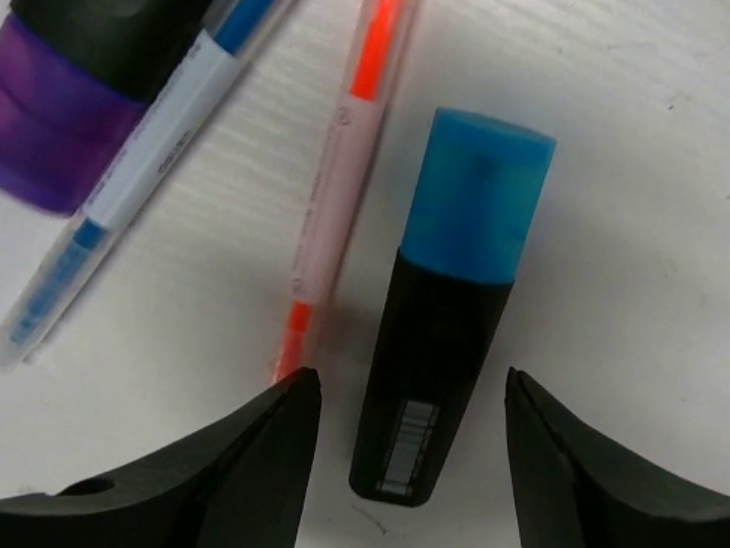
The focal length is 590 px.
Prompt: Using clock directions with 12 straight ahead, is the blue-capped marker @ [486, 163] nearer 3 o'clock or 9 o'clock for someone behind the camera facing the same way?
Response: 3 o'clock

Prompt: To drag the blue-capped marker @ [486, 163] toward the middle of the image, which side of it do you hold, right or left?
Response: left

